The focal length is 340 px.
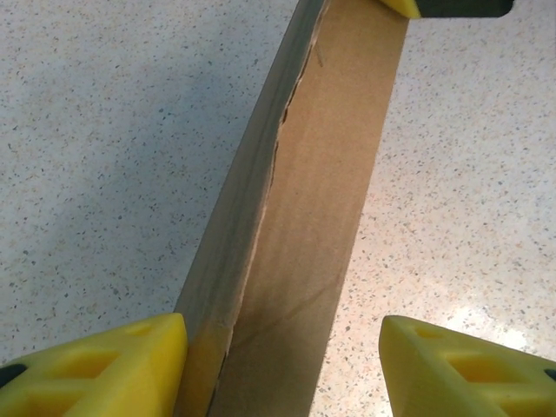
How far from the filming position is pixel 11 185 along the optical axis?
295mm

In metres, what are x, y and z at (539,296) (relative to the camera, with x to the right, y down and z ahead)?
(0.227, 0.077, 0.290)

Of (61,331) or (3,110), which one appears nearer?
(61,331)

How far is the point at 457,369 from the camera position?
6.9 centimetres

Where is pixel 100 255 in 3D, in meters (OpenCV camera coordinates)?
(-0.149, 0.040, 0.282)

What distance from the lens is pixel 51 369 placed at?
6.3 centimetres

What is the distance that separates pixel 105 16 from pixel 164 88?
112mm

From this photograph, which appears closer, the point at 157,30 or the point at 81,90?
the point at 81,90

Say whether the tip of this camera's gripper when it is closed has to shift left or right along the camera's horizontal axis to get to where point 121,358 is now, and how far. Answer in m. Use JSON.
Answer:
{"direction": "left", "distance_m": 0.033}

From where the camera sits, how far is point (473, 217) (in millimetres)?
309

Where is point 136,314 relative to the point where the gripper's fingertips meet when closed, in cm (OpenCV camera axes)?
(-11.5, 5.1, 17.7)

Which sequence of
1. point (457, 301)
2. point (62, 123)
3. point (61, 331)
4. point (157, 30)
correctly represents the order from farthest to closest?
point (157, 30) > point (62, 123) > point (457, 301) > point (61, 331)

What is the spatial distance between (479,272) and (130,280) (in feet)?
0.98

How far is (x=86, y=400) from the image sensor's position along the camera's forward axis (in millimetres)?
54

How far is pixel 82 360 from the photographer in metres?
0.07

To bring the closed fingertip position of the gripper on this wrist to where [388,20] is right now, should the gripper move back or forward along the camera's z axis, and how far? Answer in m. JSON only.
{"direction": "forward", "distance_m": 0.076}

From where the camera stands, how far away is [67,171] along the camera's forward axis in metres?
0.30

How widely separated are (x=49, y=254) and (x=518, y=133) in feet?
1.48

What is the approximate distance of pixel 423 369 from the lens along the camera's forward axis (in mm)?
67

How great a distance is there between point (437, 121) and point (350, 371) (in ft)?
0.82

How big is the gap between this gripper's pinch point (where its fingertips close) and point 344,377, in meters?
0.20

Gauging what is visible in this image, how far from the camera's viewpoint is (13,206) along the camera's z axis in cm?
29.0

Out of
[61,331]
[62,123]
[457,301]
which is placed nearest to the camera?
[61,331]

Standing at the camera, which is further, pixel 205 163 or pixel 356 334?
pixel 205 163

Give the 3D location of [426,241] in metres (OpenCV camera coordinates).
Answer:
(0.133, 0.029, 0.300)

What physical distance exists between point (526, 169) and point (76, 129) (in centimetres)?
43.3

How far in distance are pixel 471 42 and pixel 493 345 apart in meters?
0.40
